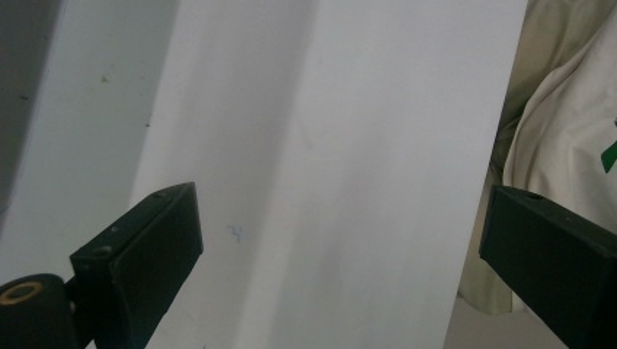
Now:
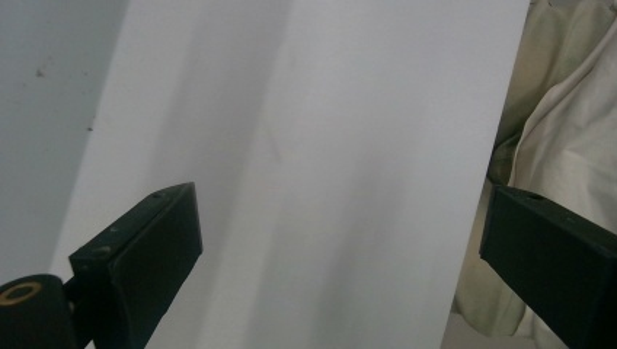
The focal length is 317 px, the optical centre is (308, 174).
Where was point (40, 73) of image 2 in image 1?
[104, 79]
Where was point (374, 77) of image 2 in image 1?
[390, 72]
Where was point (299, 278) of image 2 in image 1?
[329, 246]
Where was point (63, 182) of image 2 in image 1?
[127, 170]
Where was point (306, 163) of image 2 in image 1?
[333, 148]
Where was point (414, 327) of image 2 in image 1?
[429, 287]
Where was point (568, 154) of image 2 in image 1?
[564, 136]
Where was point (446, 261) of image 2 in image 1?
[456, 229]
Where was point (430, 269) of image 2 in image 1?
[442, 236]
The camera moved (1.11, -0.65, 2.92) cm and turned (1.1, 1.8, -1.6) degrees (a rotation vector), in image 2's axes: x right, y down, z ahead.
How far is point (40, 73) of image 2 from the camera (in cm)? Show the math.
Match in image 1: (104, 79)
Lens distortion: small
Without the rotation = (104, 79) rotated by (-1.1, -1.8, 1.6) degrees = (94, 78)
Parallax in x = 94 - 40 = 54 px
Pixels from centre = 94 - 308 = -214 px
Depth = (focal length * move right - pixels from centre * move ahead) / parallax = (317 * 1.11 - (-214) * 2.92) / 54 = (351.87 - (-624.88)) / 54 = 976.75 / 54 = 18.1 cm
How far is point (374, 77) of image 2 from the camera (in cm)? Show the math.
Match in image 1: (390, 72)
Lens distortion: small
Without the rotation = (390, 72) rotated by (-1.1, -1.8, 1.6) degrees = (382, 82)
Parallax in x = 382 - 374 = 8 px, too small to triangulate
Estimated depth ~ 17.4 cm
